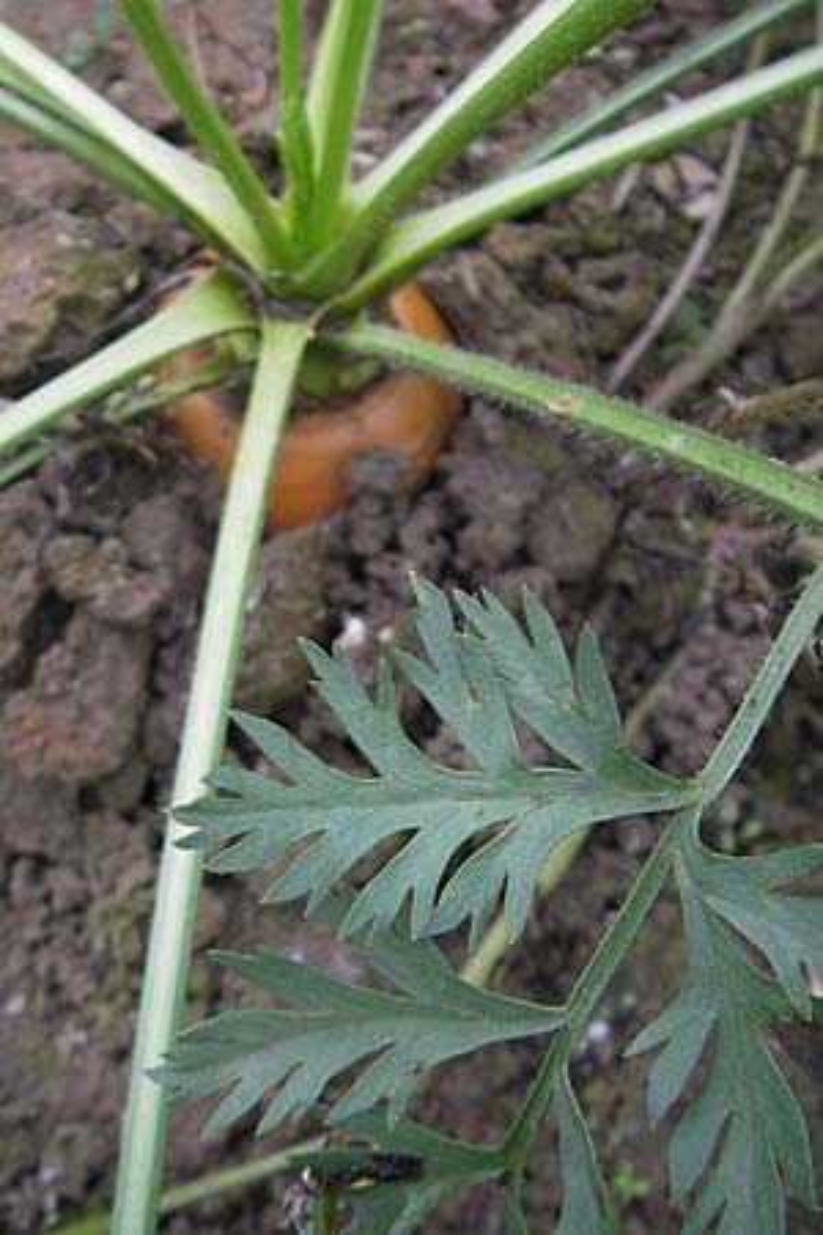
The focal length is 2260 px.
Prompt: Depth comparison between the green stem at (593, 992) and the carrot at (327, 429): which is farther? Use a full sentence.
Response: When the green stem at (593, 992) and the carrot at (327, 429) are compared by camera distance, the farther is the carrot.

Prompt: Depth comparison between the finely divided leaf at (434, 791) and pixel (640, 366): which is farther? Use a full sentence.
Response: When the finely divided leaf at (434, 791) and pixel (640, 366) are compared by camera distance, the farther is pixel (640, 366).

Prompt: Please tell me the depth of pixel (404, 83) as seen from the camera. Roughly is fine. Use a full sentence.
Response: From the lens, pixel (404, 83) is about 360 mm away.

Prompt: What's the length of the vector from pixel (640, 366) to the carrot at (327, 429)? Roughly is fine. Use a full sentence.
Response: The straight-line distance between pixel (640, 366) and the carrot at (327, 429) is 59 mm.

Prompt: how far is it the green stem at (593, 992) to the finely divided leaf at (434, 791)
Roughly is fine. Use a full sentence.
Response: The distance separating the green stem at (593, 992) and the finely divided leaf at (434, 791) is roughly 25 mm.

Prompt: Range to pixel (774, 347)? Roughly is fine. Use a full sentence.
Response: Seen from the camera, pixel (774, 347) lies at a depth of 352 mm.

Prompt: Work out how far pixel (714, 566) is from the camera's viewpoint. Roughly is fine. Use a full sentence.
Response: Along the camera's viewing axis, pixel (714, 566) is 332 mm out.

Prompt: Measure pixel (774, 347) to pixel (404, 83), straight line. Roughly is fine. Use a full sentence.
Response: The real-world distance between pixel (774, 347) and pixel (404, 83) is approximately 72 mm.

